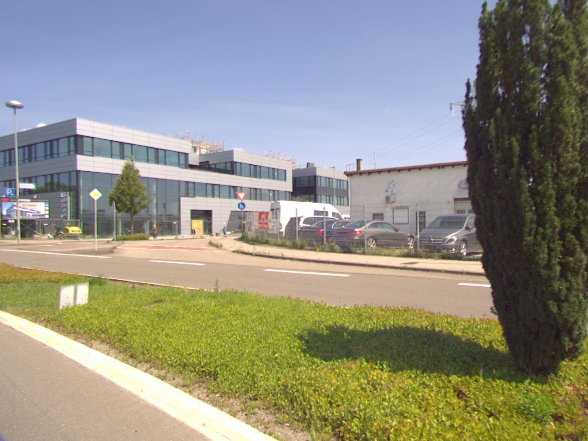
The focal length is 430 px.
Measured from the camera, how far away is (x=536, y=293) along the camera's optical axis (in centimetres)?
803

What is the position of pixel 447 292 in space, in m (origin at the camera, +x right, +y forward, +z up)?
(3.18, 8.75, -1.44)

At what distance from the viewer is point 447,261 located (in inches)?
547

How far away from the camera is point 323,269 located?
45.5 feet

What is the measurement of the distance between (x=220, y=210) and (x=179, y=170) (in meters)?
10.2

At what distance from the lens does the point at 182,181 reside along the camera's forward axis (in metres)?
69.1

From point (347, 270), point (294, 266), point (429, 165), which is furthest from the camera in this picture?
point (429, 165)

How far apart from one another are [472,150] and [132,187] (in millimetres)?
39447

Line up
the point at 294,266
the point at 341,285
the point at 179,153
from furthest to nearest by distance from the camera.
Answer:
1. the point at 179,153
2. the point at 294,266
3. the point at 341,285

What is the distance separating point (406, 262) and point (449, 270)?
2.47 meters

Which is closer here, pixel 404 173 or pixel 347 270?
pixel 347 270

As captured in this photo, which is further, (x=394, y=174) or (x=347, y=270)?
(x=394, y=174)

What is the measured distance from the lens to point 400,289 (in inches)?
364

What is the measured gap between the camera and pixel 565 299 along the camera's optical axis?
740 cm

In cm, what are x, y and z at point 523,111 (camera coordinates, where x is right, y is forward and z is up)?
(177, 320, 82)

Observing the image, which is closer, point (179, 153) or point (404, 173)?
point (404, 173)

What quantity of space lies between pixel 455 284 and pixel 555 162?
712cm

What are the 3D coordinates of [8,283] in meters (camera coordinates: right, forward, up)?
(-7.07, 11.52, -1.54)

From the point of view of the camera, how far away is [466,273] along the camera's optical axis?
11.1 m

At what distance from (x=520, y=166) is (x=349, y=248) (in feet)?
47.7

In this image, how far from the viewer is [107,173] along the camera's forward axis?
2338 inches

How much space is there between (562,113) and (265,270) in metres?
11.6

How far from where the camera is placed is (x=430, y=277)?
1095 cm
